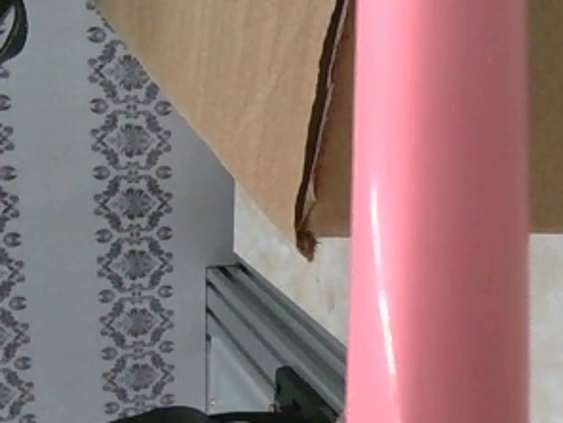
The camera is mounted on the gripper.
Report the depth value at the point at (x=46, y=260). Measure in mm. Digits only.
723

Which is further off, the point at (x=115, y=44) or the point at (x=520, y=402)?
point at (x=115, y=44)

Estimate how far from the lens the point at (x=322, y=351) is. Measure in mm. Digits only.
546

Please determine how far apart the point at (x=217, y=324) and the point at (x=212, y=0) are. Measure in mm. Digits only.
631

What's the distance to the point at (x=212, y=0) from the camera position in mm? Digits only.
146

